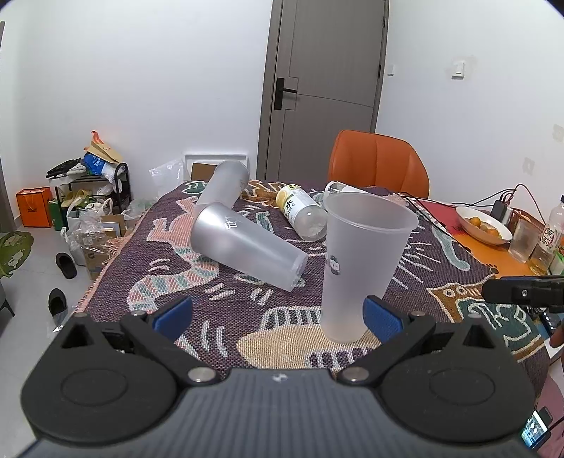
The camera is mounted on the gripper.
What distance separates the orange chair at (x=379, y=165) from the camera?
94.9 cm
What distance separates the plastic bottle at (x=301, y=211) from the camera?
42.3 cm
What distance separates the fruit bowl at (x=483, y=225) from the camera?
56.0 cm
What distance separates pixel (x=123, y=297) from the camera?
27.6 cm
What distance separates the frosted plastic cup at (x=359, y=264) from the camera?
20.0 cm
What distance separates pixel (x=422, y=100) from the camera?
118.2 cm
